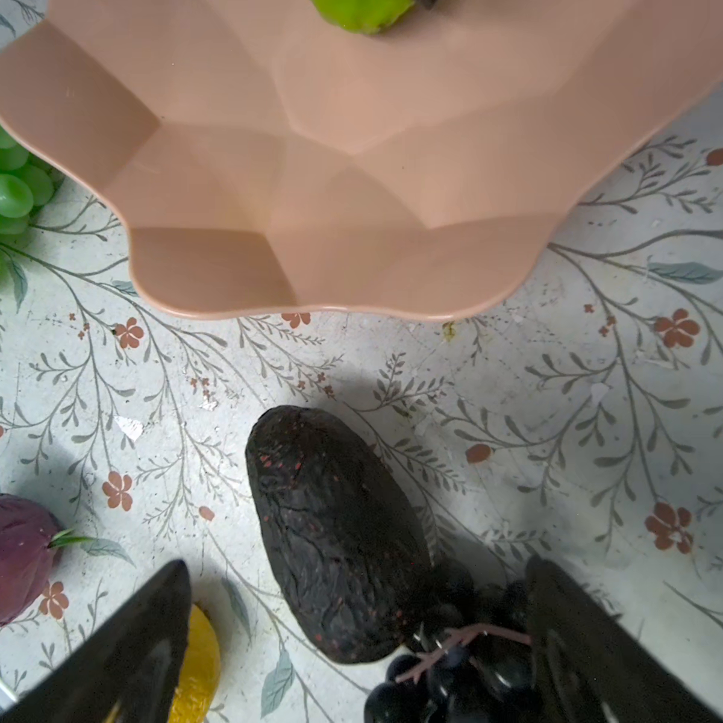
- Project the fingertip-to-dark wrinkled avocado vector onto the approach axis: how long is it?
- ~3.6 centimeters.
- In which direction and by how much should the end effector translate sideways to align with the dark wrinkled avocado?
- 0.7 centimeters to the left.
